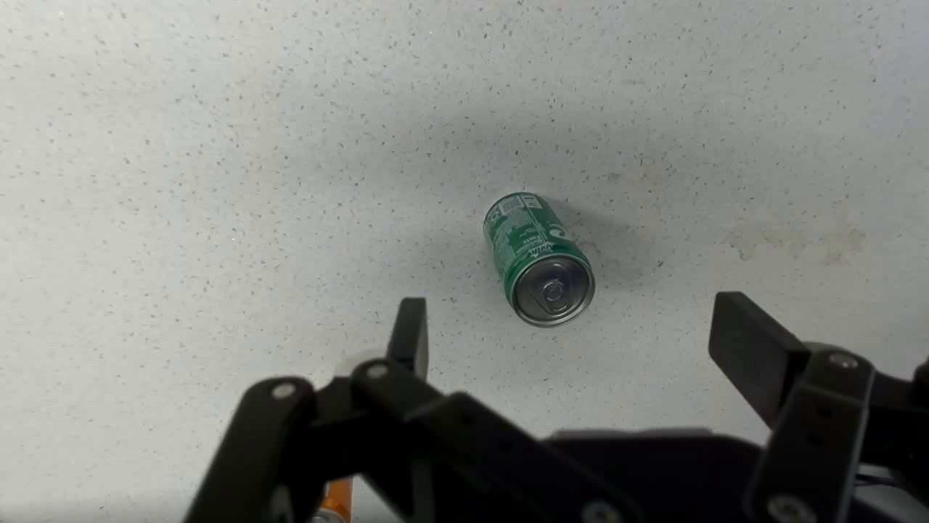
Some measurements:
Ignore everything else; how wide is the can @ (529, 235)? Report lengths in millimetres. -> Somewhere near 51 millimetres.
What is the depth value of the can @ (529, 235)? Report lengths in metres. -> The can @ (529, 235) sits about 0.339 metres away.
